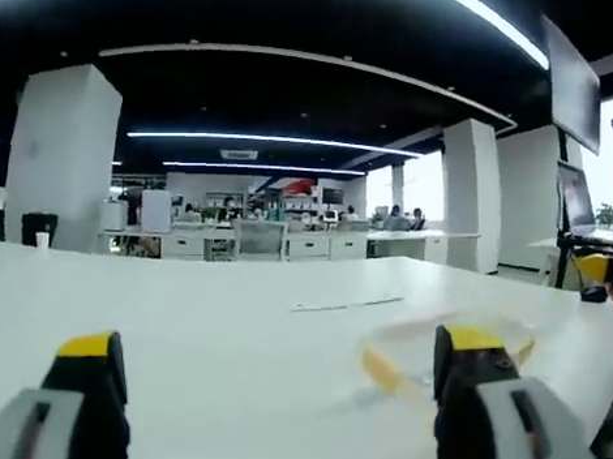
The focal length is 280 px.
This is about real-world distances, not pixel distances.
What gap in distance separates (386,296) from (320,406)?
0.46m

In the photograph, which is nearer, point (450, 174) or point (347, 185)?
point (450, 174)

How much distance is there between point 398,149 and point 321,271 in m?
5.16

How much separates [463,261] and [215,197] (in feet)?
15.28

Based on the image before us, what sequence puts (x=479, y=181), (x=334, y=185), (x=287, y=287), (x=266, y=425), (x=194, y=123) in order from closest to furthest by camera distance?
(x=266, y=425)
(x=287, y=287)
(x=479, y=181)
(x=194, y=123)
(x=334, y=185)

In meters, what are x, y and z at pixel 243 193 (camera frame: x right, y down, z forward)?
(-1.260, -0.713, 5.359)

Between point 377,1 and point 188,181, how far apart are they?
457.6 centimetres

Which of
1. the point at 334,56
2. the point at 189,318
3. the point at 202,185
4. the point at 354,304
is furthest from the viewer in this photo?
the point at 202,185

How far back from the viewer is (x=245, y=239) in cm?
230.2

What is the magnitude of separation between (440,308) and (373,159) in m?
5.61

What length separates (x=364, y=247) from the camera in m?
2.75

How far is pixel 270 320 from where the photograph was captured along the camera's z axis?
20.09 inches

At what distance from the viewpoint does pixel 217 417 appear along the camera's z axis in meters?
0.22

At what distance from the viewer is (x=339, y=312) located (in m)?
0.57

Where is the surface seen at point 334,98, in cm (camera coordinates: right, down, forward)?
(44.2, -187.1, 363.7)

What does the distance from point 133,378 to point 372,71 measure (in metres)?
3.32

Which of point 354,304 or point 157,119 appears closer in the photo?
point 354,304

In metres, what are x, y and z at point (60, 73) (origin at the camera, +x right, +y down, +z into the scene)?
(-2.684, -1.683, 1.723)

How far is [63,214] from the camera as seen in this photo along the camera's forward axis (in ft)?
6.15

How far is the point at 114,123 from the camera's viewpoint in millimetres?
2700

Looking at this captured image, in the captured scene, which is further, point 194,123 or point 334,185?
point 334,185

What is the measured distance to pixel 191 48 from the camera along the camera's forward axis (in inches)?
83.06

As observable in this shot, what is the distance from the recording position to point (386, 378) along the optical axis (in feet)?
0.68
